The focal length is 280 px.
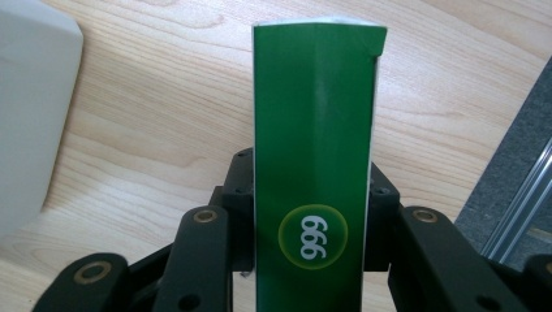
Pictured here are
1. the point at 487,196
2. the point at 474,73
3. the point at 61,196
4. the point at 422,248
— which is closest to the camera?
the point at 422,248

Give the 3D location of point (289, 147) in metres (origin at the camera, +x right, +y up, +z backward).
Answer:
(0.004, 0.002, -0.071)

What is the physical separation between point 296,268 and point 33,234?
0.833 ft

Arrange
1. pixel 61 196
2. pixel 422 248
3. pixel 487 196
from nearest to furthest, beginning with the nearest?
pixel 422 248, pixel 61 196, pixel 487 196

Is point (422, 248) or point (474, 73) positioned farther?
point (474, 73)

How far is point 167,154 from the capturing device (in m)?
0.210

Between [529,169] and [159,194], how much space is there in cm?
108.9

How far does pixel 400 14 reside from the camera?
18.4 centimetres

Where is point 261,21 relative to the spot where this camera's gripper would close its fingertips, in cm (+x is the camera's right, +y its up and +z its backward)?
(-1.8, 9.8, -7.5)

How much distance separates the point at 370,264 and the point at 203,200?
15.7cm

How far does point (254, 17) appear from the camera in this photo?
187mm

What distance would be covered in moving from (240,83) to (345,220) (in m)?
0.147

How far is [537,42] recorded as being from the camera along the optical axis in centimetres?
18.6

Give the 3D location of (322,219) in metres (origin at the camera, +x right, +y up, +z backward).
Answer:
(0.012, -0.016, -0.074)

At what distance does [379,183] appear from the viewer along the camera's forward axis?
0.087 metres

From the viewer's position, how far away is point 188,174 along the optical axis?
0.698ft

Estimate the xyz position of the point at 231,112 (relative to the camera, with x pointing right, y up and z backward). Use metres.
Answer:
(-0.031, 0.032, -0.202)

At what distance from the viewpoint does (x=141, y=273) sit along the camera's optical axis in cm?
6.7

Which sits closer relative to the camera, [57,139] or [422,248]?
[422,248]

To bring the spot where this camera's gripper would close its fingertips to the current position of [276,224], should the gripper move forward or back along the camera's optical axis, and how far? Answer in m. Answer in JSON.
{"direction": "back", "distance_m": 0.037}

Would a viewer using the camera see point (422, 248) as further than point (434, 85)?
No

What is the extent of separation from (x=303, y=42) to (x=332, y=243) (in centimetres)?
5.1

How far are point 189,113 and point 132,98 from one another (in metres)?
0.042

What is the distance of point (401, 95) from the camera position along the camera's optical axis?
19.6 cm

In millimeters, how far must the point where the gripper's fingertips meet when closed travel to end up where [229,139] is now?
105

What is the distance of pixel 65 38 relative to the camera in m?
0.169

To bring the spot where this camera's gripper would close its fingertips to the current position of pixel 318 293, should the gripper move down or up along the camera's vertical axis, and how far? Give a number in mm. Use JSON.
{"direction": "down", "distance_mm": 30}
